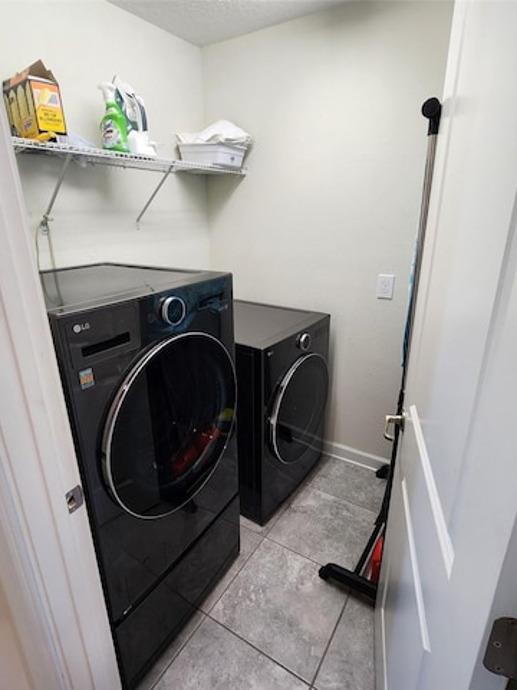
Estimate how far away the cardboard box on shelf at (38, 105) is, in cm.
122.7
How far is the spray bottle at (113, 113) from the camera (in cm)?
149.7
